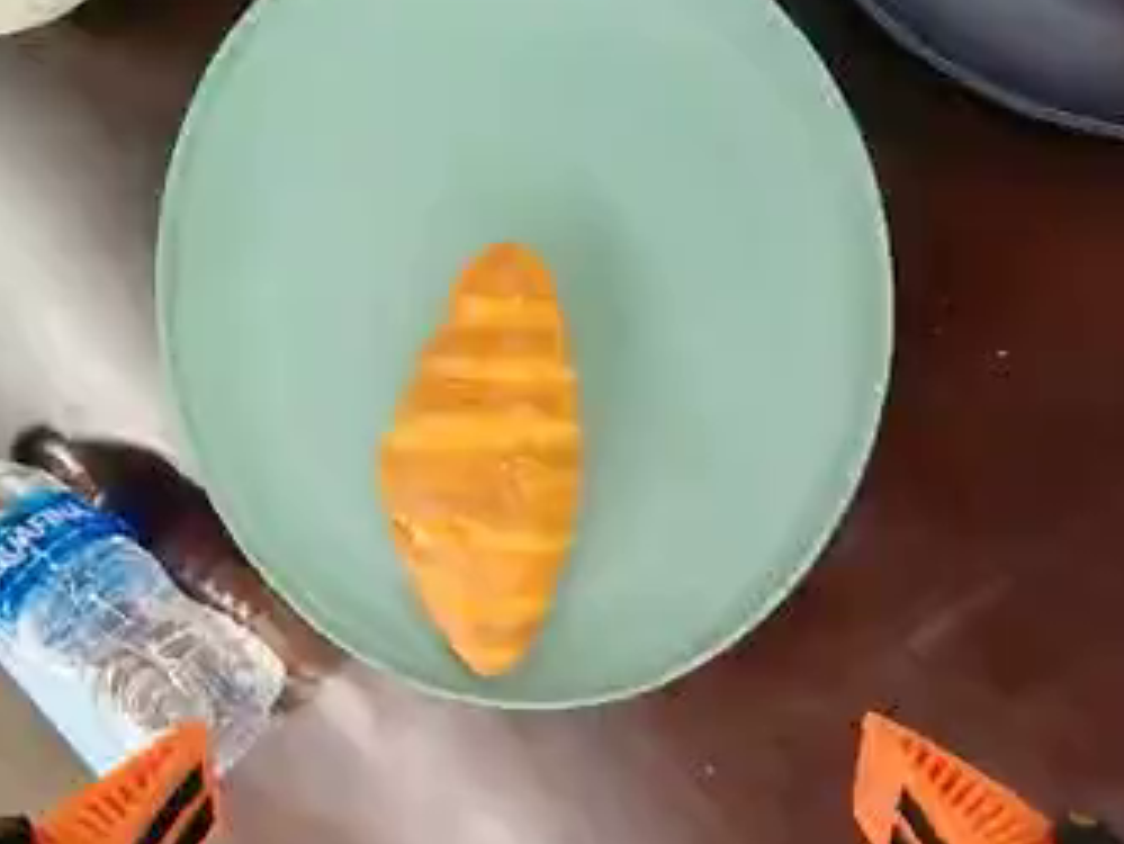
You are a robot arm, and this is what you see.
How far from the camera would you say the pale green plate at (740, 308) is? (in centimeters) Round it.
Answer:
The camera is 24 cm from the pale green plate at (740, 308).
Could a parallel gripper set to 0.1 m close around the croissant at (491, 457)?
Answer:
yes
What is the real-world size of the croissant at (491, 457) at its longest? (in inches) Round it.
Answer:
Roughly 6 in.
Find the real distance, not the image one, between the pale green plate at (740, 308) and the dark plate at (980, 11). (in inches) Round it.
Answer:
Looks like 4 in.
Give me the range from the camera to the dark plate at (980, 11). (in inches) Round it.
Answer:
About 8 in from the camera.
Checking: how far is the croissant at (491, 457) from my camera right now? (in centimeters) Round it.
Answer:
Depth: 25 cm.
